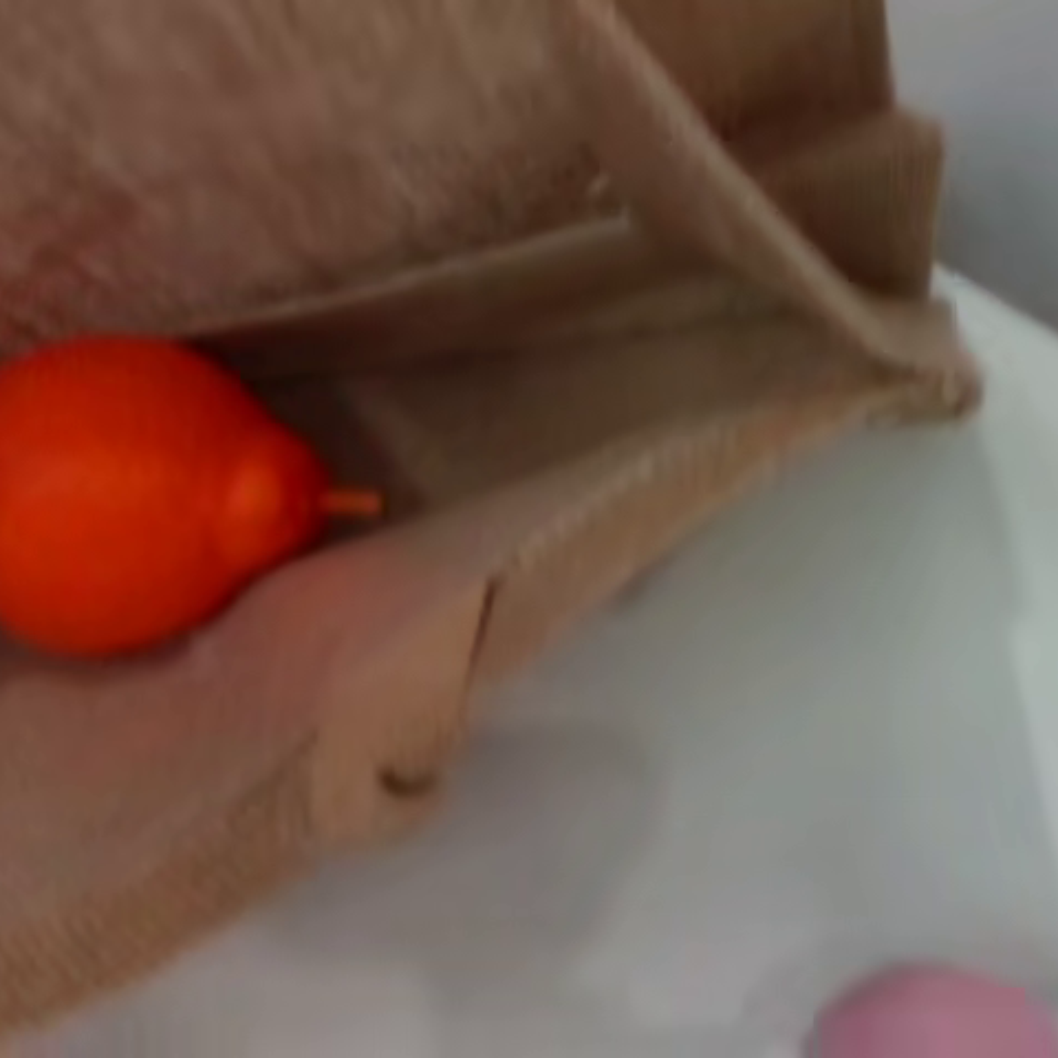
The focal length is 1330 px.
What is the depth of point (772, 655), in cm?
33.6
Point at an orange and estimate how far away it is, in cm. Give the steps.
Location: (111, 497)
Opposite edges: (46, 348), (214, 611)
Size in the image = sqrt((214 - 46)^2 + (611 - 348)^2) = 312 px
Physical size ≈ 7.3 cm
Distance = focal length * physical size / size in the image = 1330 * 7.3 / 312 = 31.1 cm
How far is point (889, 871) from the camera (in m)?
0.297
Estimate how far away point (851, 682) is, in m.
0.329
